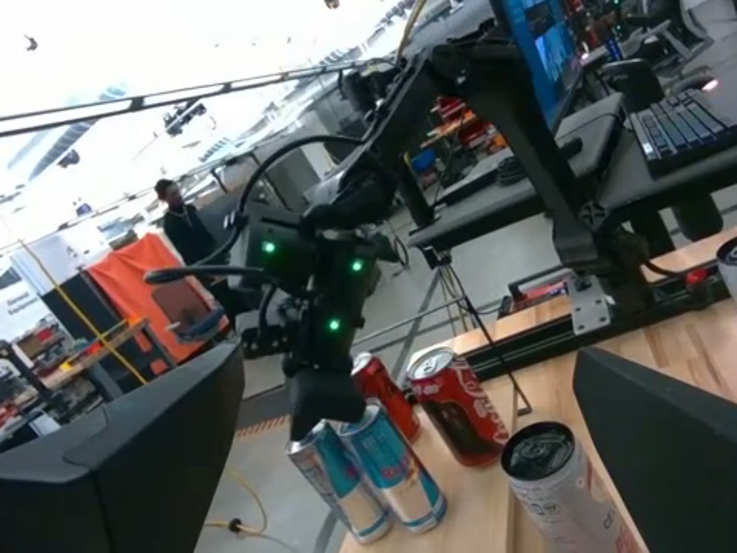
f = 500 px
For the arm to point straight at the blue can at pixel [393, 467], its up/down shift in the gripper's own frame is 11.0 inches down.
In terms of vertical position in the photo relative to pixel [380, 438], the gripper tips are further up.
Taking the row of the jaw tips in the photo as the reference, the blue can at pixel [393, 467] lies below it.
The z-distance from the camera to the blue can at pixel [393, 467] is 19.0 inches.
